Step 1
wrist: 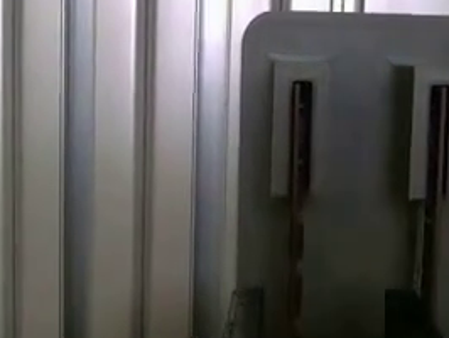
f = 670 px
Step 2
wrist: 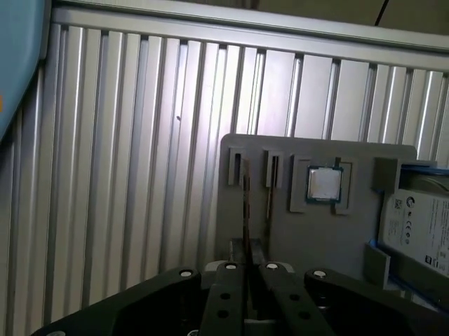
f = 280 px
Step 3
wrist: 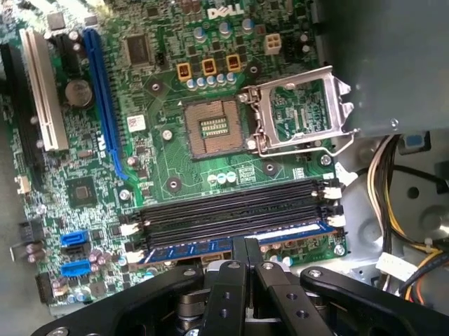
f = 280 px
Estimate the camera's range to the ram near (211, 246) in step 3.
19.7 cm

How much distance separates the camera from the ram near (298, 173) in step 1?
17.3 cm

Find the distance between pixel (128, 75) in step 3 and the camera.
20.7 cm

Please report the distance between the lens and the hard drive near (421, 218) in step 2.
23.0 cm

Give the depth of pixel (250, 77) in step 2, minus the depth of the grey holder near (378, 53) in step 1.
9.7 cm

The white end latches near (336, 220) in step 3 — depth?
19.7 cm

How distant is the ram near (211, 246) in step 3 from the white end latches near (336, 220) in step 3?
9.1 cm

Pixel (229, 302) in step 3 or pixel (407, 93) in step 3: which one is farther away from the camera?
pixel (407, 93) in step 3

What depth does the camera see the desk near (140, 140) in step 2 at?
28.5 cm

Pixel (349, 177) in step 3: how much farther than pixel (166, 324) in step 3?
10.9 cm

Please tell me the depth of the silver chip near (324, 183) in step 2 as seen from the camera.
27.2 cm

